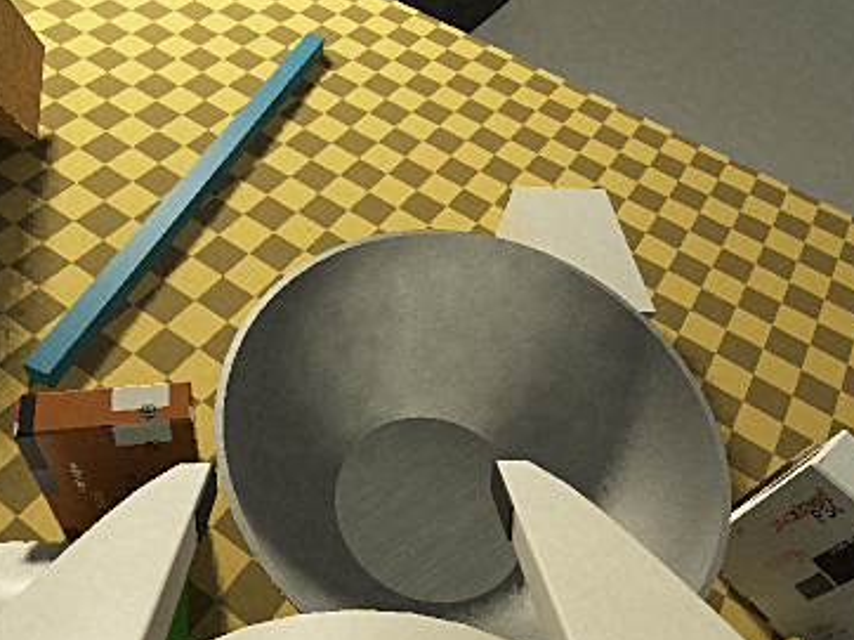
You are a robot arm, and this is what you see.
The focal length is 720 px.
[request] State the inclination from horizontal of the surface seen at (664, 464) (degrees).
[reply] 65
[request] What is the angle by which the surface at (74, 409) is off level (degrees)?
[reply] 0
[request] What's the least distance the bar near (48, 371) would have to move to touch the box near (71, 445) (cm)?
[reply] 4.8
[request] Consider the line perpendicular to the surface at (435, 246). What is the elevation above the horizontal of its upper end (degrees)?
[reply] 12
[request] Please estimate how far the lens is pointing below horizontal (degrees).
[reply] 50
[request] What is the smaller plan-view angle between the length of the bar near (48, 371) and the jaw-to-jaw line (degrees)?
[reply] 68
